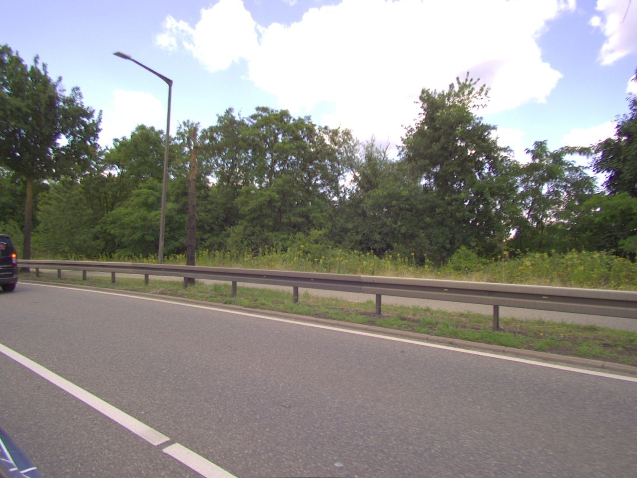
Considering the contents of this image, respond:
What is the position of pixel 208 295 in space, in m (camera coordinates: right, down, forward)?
(-2.78, 1.38, 9.97)

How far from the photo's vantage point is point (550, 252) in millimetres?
17756

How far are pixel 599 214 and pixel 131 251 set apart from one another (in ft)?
92.6

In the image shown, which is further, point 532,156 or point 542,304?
point 532,156

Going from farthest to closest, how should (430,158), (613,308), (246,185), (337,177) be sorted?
1. (246,185)
2. (337,177)
3. (430,158)
4. (613,308)

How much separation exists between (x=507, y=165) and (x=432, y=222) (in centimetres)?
444

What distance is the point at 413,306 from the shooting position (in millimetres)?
9147

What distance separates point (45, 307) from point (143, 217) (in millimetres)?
18646

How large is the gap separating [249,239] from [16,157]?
12.7m

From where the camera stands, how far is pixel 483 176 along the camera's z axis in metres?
19.7

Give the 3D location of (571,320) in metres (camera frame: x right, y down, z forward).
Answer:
(4.54, 1.42, 7.23)

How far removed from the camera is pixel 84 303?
9.61 m

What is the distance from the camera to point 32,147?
17.4 m

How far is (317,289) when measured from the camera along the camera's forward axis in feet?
24.8

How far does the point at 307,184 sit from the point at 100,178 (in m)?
20.2

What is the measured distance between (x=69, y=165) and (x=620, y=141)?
2644 centimetres

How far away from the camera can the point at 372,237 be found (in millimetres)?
26093

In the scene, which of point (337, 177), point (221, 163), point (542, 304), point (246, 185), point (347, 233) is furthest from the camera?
point (221, 163)

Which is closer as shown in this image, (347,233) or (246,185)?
(347,233)

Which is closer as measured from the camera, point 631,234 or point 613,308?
point 613,308

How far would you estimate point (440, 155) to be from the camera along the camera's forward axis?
2003 centimetres

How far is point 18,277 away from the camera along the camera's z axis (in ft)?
34.2

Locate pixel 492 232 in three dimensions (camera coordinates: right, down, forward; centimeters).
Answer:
(847, -30, 1948)
